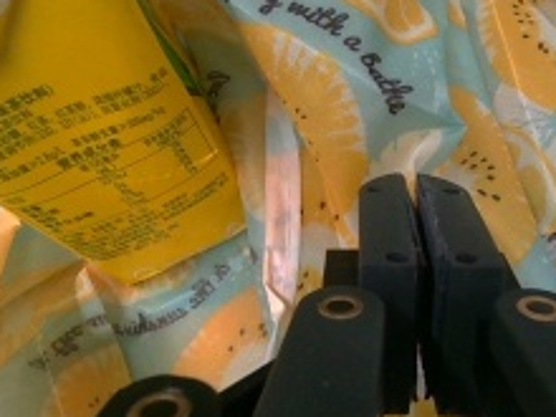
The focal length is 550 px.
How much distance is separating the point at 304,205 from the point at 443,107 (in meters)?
0.033

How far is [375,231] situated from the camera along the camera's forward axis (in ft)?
0.269

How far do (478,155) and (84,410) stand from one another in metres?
0.097

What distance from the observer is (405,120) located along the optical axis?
98 millimetres

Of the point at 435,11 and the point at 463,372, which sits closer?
the point at 463,372

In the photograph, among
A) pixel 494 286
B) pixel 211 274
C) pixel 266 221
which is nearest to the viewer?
pixel 494 286

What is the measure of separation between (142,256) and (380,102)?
0.063 metres

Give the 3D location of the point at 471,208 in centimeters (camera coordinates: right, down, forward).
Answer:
(3.1, 0.0, 8.4)

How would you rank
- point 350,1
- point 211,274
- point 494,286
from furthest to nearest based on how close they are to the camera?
point 211,274, point 350,1, point 494,286

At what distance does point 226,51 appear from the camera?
0.111 m

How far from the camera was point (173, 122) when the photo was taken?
0.100 meters

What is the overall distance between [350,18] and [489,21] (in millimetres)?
60

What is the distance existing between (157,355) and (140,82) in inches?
2.73

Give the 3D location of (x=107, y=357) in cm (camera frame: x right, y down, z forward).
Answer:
(-3.7, 3.3, 13.0)

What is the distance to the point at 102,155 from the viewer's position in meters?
0.100

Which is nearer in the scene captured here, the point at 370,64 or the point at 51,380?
the point at 370,64

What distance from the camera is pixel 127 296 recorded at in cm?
14.0

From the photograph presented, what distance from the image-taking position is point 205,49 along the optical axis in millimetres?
112

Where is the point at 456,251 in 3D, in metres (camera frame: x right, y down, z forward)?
(0.025, 0.006, 0.073)

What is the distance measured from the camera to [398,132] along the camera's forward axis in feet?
0.326

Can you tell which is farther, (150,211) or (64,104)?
(150,211)

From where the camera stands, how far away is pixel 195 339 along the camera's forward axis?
0.133 m

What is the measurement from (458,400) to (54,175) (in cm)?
7.5
